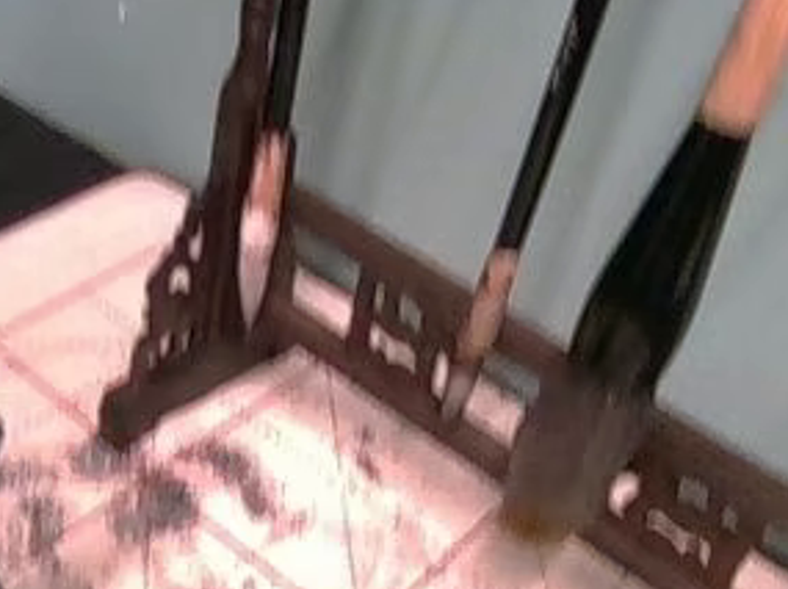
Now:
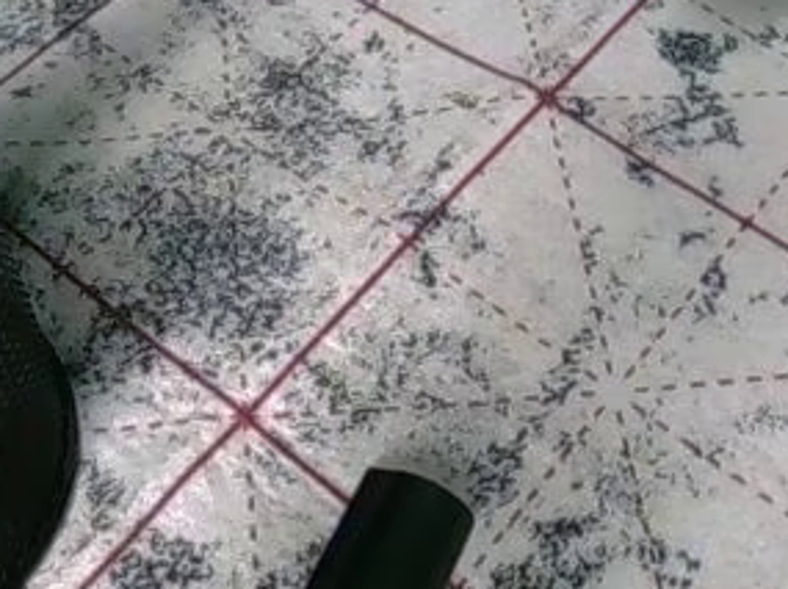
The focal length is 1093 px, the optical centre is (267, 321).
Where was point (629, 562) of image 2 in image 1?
out of view
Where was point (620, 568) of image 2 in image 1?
out of view
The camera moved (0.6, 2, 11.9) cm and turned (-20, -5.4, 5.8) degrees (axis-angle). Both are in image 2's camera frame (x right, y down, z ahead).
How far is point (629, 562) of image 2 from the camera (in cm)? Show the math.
Same point in image 1: out of view, so can't triangulate
Depth by eye ≈ 18.7 cm
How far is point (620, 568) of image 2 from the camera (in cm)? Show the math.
Same point in image 1: out of view, so can't triangulate
Depth by eye ≈ 18.6 cm
